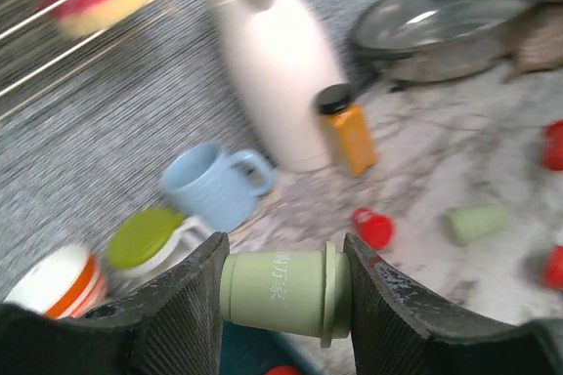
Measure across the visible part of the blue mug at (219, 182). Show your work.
Real size ≈ 12.2 cm
Edges: (182, 153), (254, 209)
Apparent size = sqrt((254 - 182)^2 + (209 - 153)^2) = 91 px
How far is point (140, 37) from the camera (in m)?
0.470
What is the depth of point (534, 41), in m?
0.499
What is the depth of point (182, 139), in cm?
54.3
